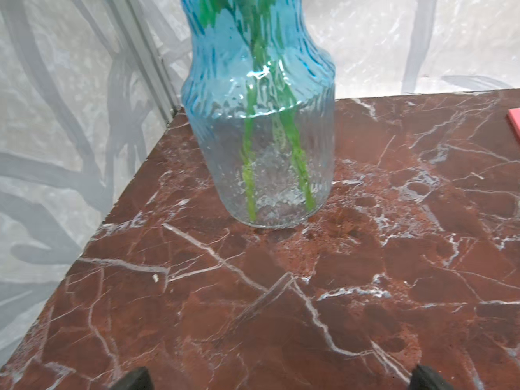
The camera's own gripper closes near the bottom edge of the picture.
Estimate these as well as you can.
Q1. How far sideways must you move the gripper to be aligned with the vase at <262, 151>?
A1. 1.2 cm left

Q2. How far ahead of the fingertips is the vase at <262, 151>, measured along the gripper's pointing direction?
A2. 13.4 cm

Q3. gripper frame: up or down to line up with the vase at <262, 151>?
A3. up

